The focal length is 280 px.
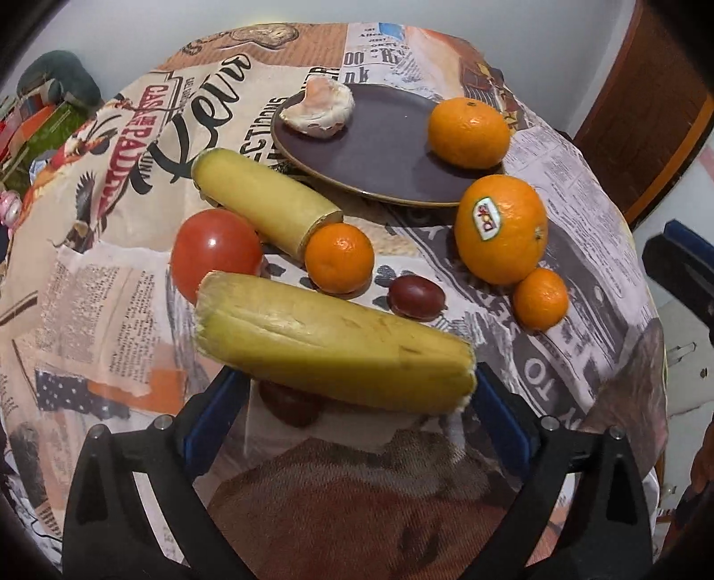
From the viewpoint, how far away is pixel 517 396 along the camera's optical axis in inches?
3.11

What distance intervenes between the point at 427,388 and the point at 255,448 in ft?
0.24

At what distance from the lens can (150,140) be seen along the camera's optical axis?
0.641ft

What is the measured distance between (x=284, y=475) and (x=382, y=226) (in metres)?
0.14

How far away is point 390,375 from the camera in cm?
8.8

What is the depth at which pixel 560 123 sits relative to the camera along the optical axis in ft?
4.47

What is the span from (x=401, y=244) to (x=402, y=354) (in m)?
0.08

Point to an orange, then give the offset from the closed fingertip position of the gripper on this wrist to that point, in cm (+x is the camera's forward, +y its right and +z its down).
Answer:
(468,131), offset (2.9, 7.8, -14.4)

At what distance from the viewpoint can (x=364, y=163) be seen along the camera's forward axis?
18.4 cm

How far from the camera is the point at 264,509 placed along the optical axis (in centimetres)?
7.9

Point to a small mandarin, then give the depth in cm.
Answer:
(339, 256), 12.4 cm

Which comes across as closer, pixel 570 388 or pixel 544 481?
pixel 544 481

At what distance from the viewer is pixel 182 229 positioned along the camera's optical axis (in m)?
0.11

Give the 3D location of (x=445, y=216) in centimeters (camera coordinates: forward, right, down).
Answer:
(17.1, 5.8, -4.7)

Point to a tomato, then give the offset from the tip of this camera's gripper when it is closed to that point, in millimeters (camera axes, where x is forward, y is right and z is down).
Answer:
(214,252), offset (-24, -62, -50)

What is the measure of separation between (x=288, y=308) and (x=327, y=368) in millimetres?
23

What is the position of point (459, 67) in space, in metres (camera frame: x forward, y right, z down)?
(0.307, 0.161, -0.349)

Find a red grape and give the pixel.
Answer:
[415, 296]

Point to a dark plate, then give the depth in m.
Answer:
(383, 165), 0.186 m

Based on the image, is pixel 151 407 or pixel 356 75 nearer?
pixel 151 407

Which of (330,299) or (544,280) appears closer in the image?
(330,299)

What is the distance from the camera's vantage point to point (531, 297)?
13.2 cm
